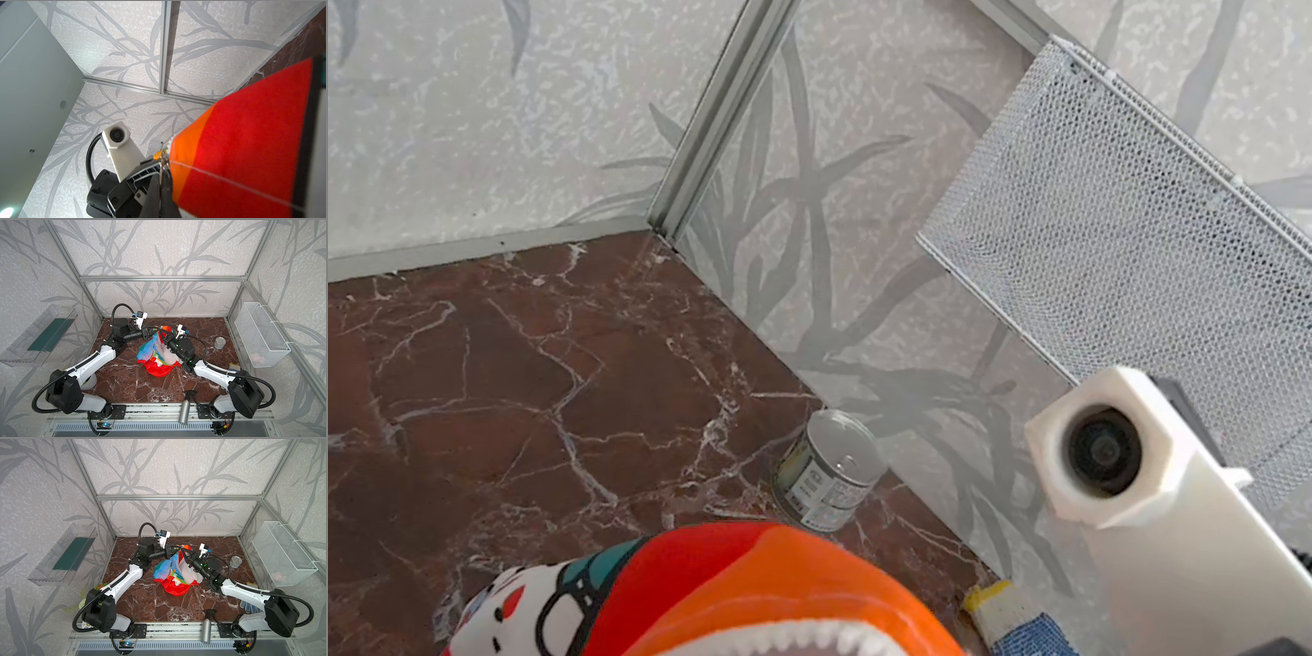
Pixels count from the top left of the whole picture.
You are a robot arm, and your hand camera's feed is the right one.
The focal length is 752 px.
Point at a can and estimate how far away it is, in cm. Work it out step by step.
Position in the image: (826, 471)
Edge pixels: (792, 447), (863, 501)
Span in pixels = √((863 - 792)² + (501 - 447)²) = 89 px
Actual span ≈ 6.7 cm
Depth = focal length × actual span / span in pixels = 752 × 6.7 / 89 = 56.6 cm
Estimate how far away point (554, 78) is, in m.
0.598
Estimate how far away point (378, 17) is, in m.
0.456
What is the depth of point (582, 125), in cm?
66.0
